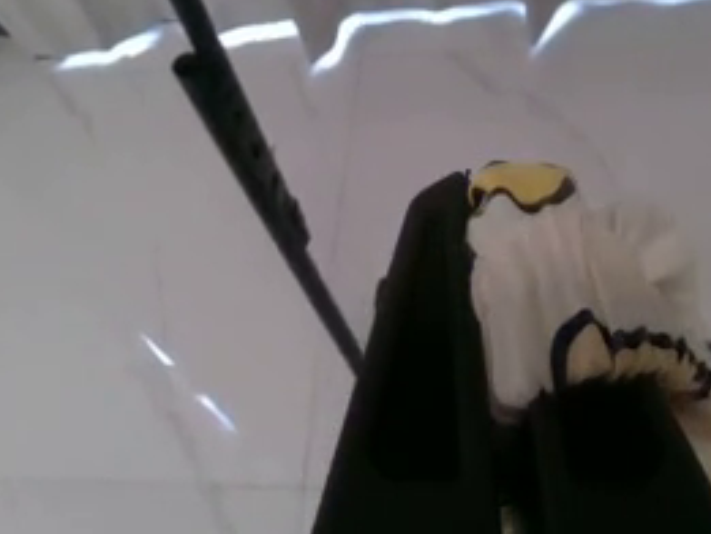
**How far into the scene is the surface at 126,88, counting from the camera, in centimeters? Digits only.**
167.7

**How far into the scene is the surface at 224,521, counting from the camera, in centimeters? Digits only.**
124.4

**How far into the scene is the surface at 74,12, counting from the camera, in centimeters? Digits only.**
166.8

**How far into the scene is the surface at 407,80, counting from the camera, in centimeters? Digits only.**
155.7

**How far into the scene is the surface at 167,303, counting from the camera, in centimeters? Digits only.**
143.5

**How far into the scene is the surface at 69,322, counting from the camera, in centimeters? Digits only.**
145.4

